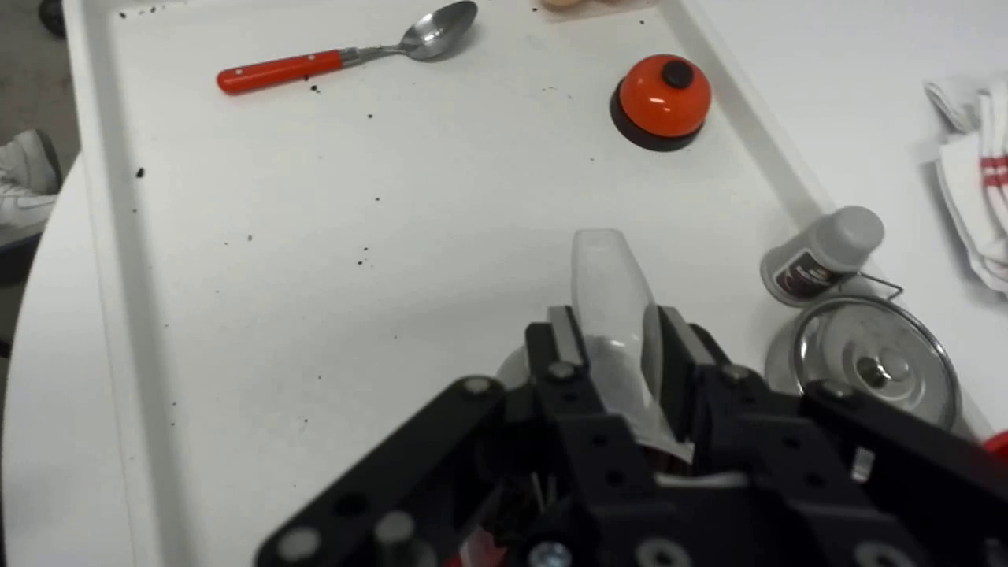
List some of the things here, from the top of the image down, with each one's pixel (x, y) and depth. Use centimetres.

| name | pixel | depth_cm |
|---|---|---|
| small grey bottle | [834, 247] | 33.6 |
| white tray | [289, 273] | 36.1 |

